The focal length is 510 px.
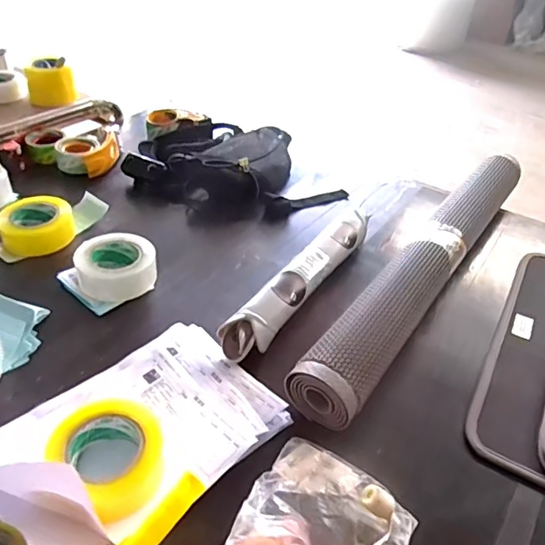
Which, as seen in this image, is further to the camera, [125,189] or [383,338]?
[125,189]

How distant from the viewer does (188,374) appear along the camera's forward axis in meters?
0.682

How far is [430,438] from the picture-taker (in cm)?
64.6

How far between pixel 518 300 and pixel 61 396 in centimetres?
71.2

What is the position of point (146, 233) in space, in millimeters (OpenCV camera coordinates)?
(-233, -71, 938)

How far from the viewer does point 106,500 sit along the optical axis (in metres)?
0.526

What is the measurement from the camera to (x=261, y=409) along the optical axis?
64.8 centimetres

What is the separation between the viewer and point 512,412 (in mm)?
675

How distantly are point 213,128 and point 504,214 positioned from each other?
26.49 inches

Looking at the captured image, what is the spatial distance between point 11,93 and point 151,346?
797mm

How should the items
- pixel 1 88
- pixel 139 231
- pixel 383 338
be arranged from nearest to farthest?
pixel 383 338 < pixel 139 231 < pixel 1 88

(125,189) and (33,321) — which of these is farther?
(125,189)

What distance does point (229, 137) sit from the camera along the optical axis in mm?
1137

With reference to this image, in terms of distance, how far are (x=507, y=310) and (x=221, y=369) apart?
476 mm

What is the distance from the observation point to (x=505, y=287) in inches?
34.34

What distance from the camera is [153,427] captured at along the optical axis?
58.3 centimetres

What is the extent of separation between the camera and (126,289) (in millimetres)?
774

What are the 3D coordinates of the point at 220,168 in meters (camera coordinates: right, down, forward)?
(-0.097, -0.194, 0.950)

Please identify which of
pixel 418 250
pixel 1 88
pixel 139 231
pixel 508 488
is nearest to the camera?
pixel 508 488

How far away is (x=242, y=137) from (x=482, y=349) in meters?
0.660

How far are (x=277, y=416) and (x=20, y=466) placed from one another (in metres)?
0.294

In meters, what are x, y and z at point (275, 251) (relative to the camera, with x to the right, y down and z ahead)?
(0.006, -0.038, 0.919)

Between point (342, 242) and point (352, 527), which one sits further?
point (342, 242)
